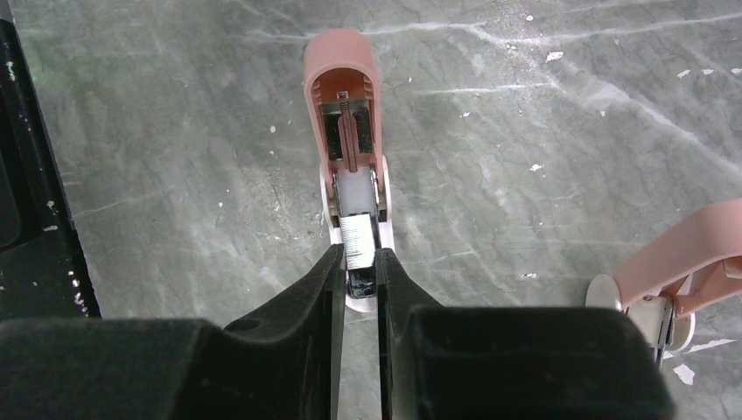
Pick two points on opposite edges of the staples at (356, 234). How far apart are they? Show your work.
Actual span ≈ 2.1 cm
Edge pixels: (354, 216), (362, 268)
Span in the image = √((362 − 354)² + (268 − 216)²) = 53 px
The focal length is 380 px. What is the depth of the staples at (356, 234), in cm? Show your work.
Distance = focal length × actual span / span in the image = 380 × 2.1 / 53 = 15.1 cm
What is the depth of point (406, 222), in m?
0.172
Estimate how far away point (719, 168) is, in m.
0.155
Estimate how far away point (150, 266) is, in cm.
18.9
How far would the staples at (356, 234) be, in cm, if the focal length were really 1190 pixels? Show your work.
Distance = focal length × actual span / span in the image = 1190 × 2.1 / 53 = 47.2 cm
